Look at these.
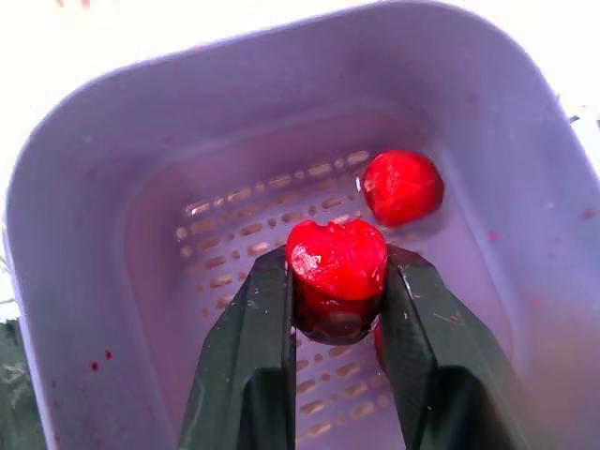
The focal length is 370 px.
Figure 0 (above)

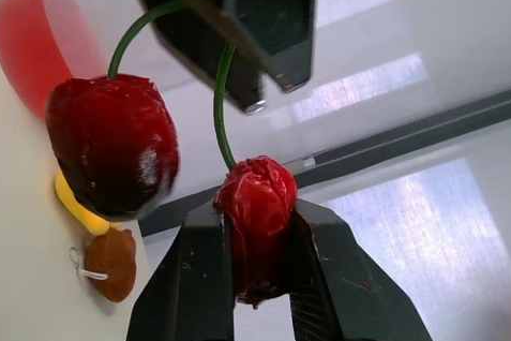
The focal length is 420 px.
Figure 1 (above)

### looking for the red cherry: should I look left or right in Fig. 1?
Left.

